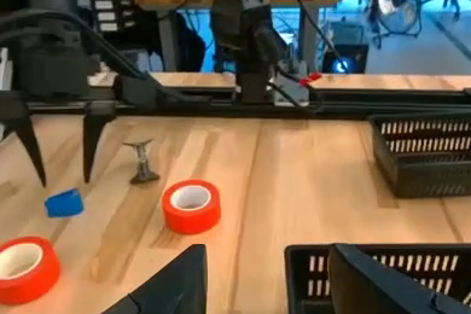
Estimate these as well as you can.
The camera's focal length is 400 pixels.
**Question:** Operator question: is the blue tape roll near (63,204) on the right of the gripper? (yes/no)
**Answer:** No.

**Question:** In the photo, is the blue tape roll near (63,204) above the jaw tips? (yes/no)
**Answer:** Yes.

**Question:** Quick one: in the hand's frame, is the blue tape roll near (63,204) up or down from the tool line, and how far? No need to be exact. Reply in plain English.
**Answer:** It's 10 centimeters down in the gripper's frame.

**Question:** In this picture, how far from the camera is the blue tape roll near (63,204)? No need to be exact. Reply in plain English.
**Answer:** That's 42 centimeters.

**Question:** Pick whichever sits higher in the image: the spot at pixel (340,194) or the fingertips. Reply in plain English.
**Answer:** The spot at pixel (340,194) is higher in the image.

